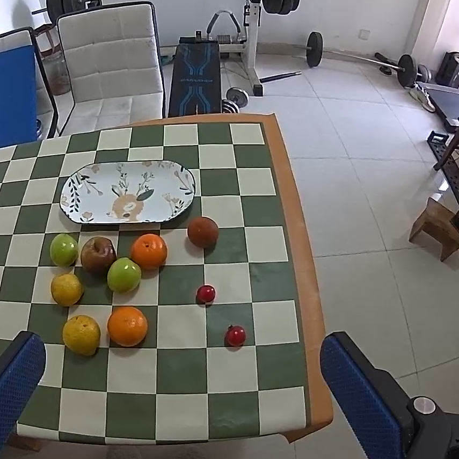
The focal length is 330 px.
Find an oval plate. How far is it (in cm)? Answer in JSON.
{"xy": [135, 190], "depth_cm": 67.3}
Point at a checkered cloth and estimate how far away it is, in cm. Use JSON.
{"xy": [183, 386], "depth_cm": 48.3}
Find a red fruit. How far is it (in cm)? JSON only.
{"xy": [237, 333], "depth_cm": 50.3}
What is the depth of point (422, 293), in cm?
124.6
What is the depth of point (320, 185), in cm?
158.5
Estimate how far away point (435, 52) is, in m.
1.941
